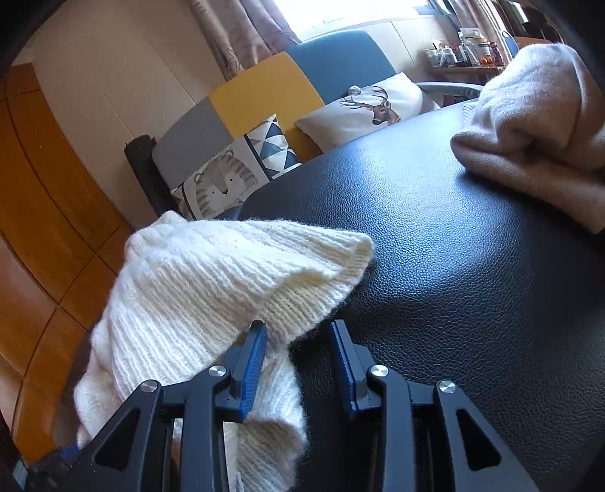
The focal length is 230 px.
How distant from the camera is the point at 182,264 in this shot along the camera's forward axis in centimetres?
13.8

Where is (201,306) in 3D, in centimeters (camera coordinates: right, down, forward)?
(-5.6, 2.5, 12.6)

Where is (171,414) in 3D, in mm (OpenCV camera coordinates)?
(-45, 54, 61)

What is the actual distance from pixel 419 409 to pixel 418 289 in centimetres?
7.1

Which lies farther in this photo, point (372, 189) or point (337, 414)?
point (372, 189)

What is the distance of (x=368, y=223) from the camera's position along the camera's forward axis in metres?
0.178

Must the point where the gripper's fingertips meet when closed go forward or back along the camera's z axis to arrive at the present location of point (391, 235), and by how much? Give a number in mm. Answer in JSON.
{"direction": "forward", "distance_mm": 27}

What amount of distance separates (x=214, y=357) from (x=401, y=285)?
0.364ft

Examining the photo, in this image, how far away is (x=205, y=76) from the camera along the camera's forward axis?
800mm

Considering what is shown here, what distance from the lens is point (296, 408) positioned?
0.332 ft

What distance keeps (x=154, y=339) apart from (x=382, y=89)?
904 millimetres

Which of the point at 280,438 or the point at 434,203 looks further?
the point at 434,203

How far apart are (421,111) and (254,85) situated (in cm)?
62.3

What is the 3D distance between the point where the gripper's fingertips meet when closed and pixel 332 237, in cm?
6.0

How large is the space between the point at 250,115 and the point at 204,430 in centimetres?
93.6

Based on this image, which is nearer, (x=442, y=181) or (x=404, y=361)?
(x=404, y=361)

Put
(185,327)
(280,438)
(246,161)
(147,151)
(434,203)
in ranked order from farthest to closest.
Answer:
(147,151), (246,161), (434,203), (185,327), (280,438)

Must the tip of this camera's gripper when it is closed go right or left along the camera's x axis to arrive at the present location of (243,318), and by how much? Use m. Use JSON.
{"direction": "left", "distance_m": 0.031}

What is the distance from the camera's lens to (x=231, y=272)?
128 mm

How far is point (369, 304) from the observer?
0.127 meters

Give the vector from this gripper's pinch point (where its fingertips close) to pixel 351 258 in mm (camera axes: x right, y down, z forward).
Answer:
(32, -40, 13)

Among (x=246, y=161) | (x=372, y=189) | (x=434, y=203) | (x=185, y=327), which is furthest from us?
(x=246, y=161)

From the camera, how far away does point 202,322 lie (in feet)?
0.403

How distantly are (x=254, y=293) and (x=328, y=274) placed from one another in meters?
0.043

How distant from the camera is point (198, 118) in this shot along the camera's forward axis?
29.75 inches

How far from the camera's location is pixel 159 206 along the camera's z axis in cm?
95.2

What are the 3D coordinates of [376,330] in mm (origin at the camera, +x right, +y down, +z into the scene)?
(41, 35, 113)
